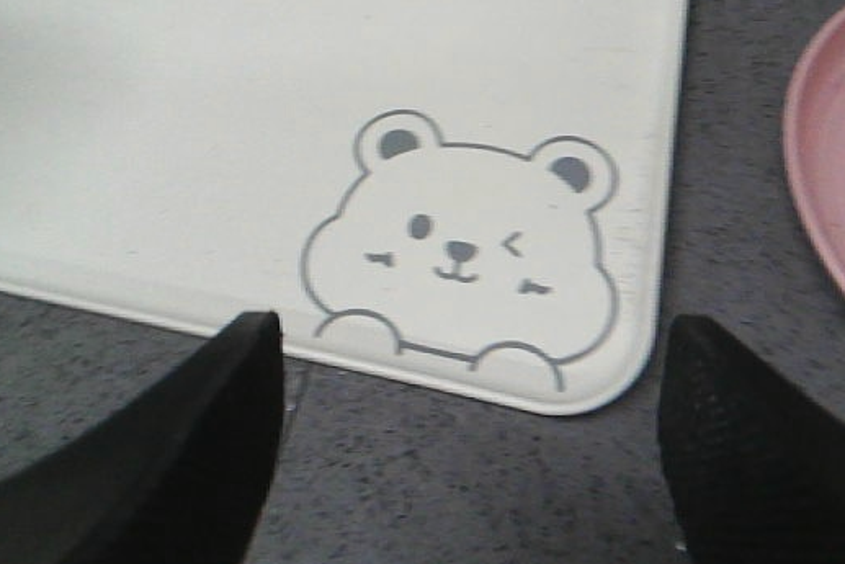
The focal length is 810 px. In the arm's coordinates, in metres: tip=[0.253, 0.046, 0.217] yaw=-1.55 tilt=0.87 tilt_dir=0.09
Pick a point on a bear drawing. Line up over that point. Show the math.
Bear drawing: pixel (466, 246)
Spot straight below the gripper: (506, 499)
Gap right in the picture ≈ -0.013 m
Gap up in the picture ≈ 0.087 m
Picture right, in the arm's axes = (cos(yaw), sin(yaw)) = (cos(-1.55), sin(-1.55)) = (0.021, -1.000)
Picture up, in the arm's axes = (-sin(yaw), cos(yaw)) = (1.000, 0.021)
Move = gap right · picture right + gap up · picture up = -0.013 · (0.021, -1.000) + 0.087 · (1.000, 0.021) = (0.087, 0.015) m
New position = tip + move = (0.253, 0.046) + (0.087, 0.015) = (0.340, 0.061) m
Distance to move = √(0.087² + 0.015²) = 0.088 m
Lined up before moving (within 0.02 m)? 0.088 ≥ 0.02, so no
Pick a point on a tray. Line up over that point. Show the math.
Tray: pixel (342, 82)
Spot straight below the gripper: (506, 499)
Gap right in the picture ≈ -0.068 m
Gap up in the picture ≈ 0.164 m
Picture right, in the arm's axes = (cos(yaw), sin(yaw)) = (cos(-1.55), sin(-1.55)) = (0.021, -1.000)
Picture up, in the arm's axes = (-sin(yaw), cos(yaw)) = (1.000, 0.021)
Move = gap right · picture right + gap up · picture up = -0.068 · (0.021, -1.000) + 0.164 · (1.000, 0.021) = (0.163, 0.071) m
New position = tip + move = (0.253, 0.046) + (0.163, 0.071) = (0.416, 0.117) m
Distance to move = √(0.163² + 0.071²) = 0.178 m
Lined up before moving (within 0.02 m)? 0.178 ≥ 0.02, so no
